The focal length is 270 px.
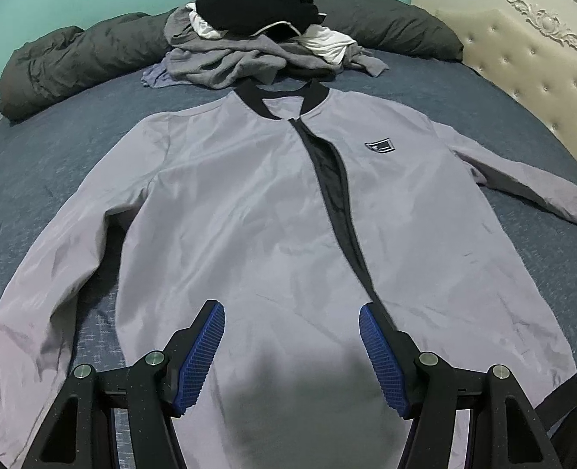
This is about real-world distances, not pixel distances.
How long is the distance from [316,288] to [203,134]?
0.883ft

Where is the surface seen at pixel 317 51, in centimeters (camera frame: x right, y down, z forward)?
(7.2, -46.1, 55.5)

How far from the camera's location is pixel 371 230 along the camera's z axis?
29.3 cm

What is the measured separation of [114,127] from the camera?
0.413 metres

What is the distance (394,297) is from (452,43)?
1.072 m

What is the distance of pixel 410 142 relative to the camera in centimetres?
38.4

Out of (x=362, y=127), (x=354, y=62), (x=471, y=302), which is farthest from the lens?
(x=354, y=62)

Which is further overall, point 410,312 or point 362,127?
point 362,127

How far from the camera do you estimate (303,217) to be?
29.6 centimetres

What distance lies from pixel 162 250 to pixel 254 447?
0.201m

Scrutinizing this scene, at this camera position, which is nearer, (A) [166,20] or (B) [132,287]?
(B) [132,287]

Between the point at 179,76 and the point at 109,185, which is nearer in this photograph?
the point at 109,185

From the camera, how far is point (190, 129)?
374mm

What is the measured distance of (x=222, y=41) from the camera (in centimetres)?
49.9

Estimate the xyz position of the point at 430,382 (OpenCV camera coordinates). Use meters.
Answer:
(0.042, 0.044, 0.062)

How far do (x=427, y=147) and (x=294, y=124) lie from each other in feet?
0.720

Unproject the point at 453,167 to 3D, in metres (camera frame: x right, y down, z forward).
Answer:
(0.254, -0.103, 0.344)

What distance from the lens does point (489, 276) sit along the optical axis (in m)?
0.255

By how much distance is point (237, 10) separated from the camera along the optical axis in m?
0.462

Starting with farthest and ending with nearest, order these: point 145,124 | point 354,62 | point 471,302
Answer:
point 354,62 > point 145,124 > point 471,302

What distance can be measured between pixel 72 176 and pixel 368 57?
772 mm

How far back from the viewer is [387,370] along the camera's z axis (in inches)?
3.09

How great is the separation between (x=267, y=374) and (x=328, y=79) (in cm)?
61.4
